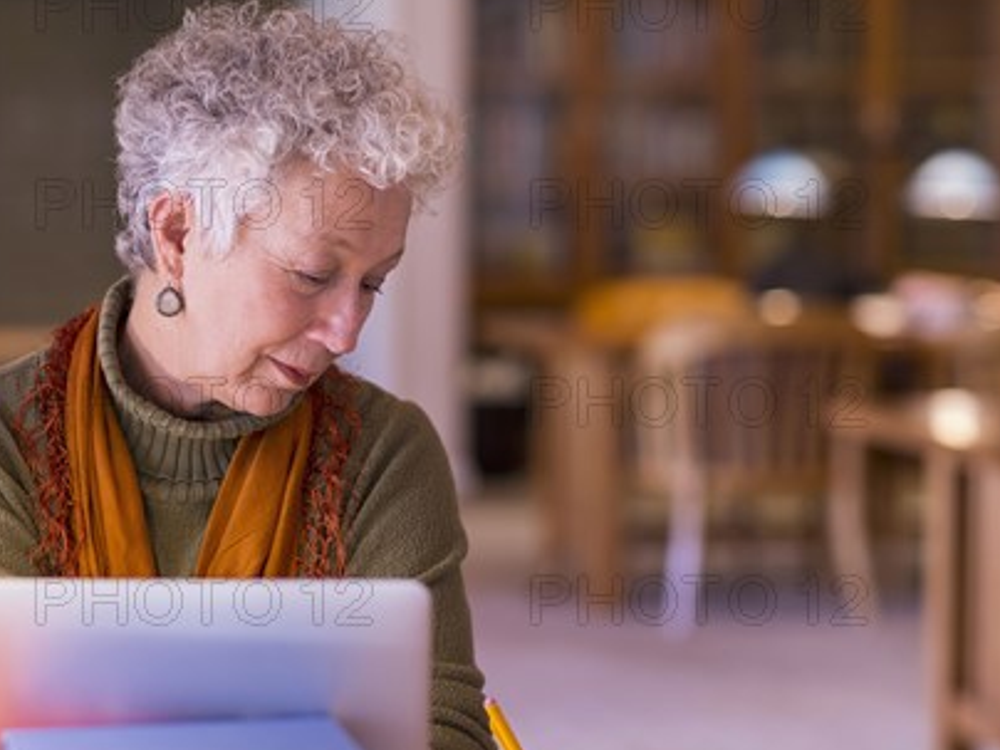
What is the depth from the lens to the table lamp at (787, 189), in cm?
1228.8
